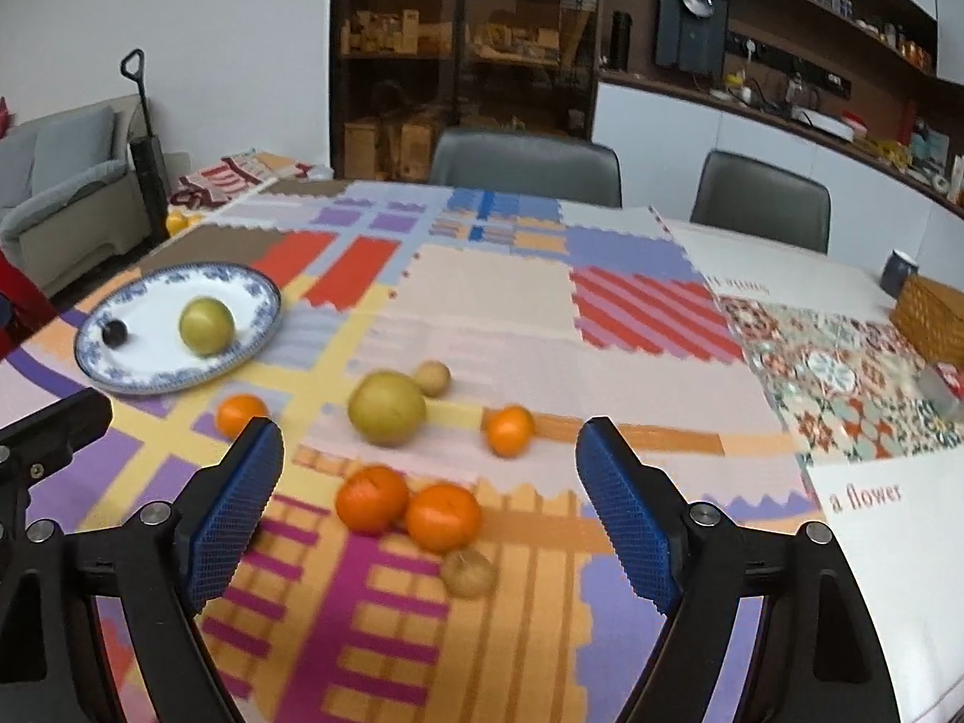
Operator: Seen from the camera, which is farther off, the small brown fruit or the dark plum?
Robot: the dark plum
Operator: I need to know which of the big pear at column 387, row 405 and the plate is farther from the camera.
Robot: the plate
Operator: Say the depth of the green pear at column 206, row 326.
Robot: roughly 13.0 in
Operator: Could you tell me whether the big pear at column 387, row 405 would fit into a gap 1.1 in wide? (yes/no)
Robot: no
